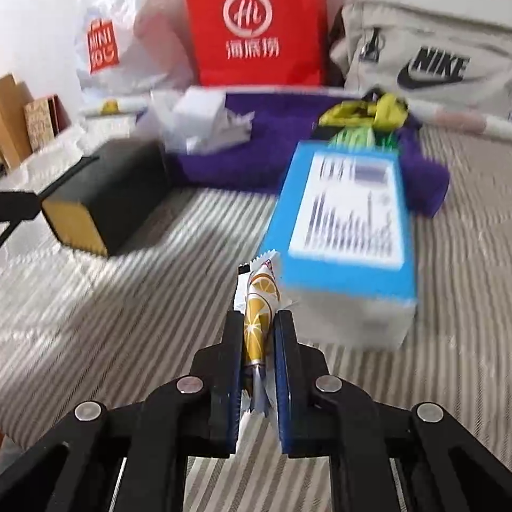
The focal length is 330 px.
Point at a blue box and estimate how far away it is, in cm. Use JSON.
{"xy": [348, 215], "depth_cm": 20.0}
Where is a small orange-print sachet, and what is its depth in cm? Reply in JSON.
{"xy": [260, 306], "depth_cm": 11.9}
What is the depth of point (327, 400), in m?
0.070
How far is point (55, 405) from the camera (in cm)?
17.4
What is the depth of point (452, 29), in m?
0.371
